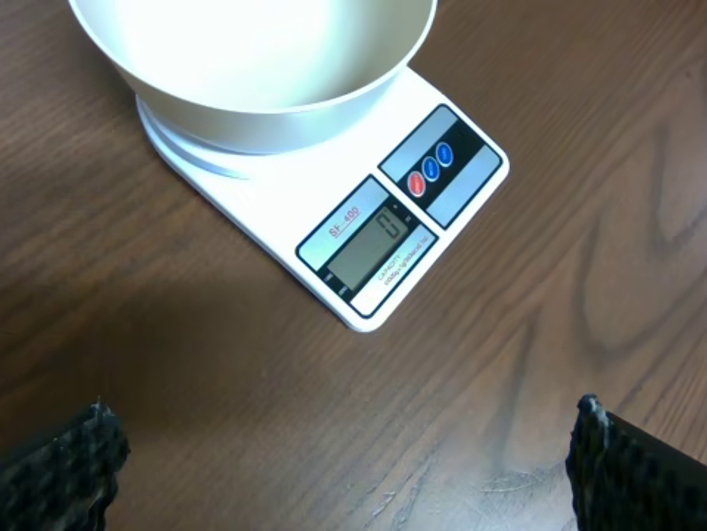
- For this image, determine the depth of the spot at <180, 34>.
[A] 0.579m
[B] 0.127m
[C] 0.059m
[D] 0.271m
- D
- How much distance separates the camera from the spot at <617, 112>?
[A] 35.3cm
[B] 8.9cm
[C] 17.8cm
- A
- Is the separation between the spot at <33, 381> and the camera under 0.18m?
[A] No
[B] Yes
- A
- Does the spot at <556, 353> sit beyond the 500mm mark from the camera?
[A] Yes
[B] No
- B
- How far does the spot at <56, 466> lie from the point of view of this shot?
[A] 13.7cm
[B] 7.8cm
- B
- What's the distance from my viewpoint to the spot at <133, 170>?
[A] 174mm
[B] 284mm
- B
